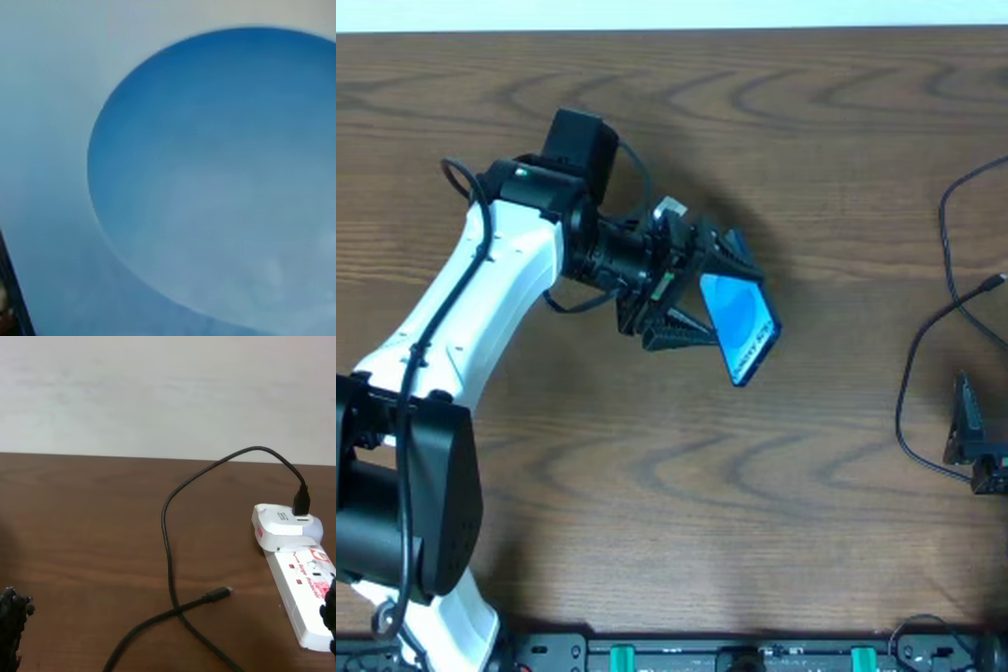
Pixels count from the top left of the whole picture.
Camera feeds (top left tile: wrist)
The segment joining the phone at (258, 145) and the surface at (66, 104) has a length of 2.3 cm.
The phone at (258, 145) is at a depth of 6.9 cm.
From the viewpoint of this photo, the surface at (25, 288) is 8.8 cm away.
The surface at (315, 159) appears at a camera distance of 6.9 cm.
